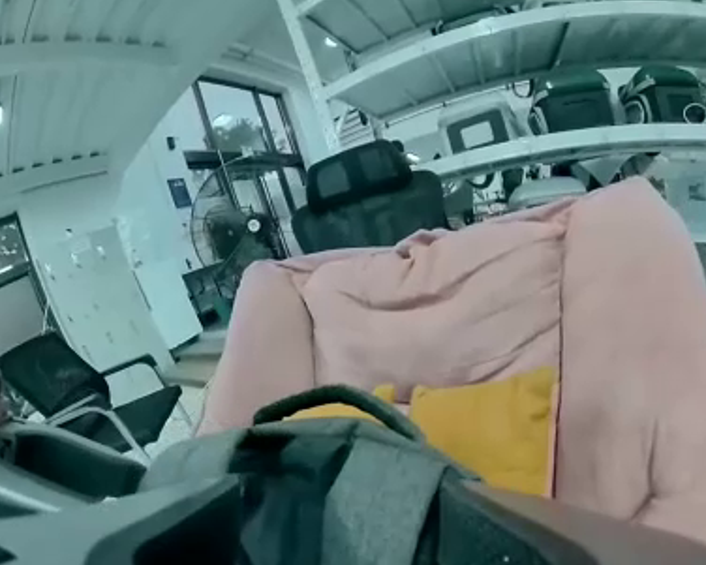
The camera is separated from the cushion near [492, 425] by twenty-five centimetres.
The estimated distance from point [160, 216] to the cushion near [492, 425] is four hundred fifty-eight centimetres.
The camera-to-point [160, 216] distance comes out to three hundred sixty-three centimetres.
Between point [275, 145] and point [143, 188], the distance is three hundred thirty centimetres.
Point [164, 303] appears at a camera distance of three hundred four centimetres.
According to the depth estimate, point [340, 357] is forty-one centimetres from the camera.
